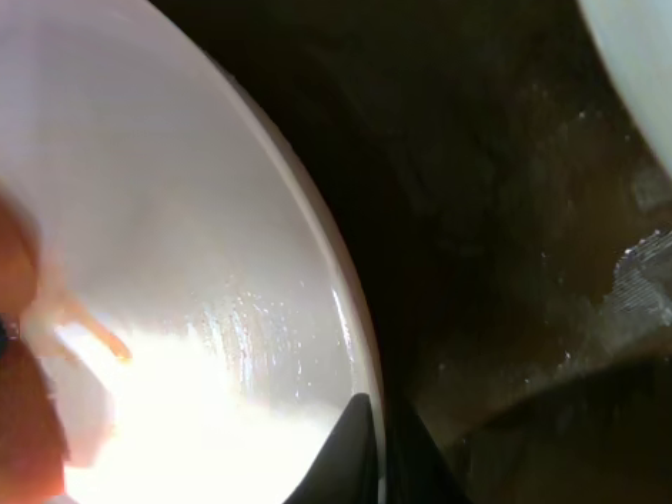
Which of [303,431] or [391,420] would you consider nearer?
[391,420]

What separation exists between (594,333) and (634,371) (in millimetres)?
10

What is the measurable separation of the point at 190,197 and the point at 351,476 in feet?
0.24

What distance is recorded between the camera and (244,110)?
0.10 meters

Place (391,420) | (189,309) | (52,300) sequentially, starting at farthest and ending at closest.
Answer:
1. (52,300)
2. (189,309)
3. (391,420)

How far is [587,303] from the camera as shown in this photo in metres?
0.08

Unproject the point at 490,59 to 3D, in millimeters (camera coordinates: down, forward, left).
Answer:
(-33, 77, -27)

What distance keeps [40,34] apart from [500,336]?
124mm

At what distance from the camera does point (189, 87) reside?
10.0 cm

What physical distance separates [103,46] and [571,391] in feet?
0.41

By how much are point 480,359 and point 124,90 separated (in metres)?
0.10

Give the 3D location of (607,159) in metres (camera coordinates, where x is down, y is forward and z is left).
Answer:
(-0.016, 0.074, -0.046)

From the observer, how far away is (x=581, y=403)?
0.285 ft

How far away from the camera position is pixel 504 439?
0.317 feet

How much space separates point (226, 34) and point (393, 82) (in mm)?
37

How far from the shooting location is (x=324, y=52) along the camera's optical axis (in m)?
0.09

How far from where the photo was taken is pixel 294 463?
0.12 metres

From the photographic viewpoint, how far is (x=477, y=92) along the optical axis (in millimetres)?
79

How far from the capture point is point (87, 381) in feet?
0.48

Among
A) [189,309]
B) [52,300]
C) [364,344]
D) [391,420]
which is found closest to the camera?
[391,420]

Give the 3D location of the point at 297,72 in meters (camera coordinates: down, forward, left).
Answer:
(-0.035, 0.092, 0.007)

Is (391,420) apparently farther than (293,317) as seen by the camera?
No

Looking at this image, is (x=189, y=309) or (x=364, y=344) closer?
(x=364, y=344)
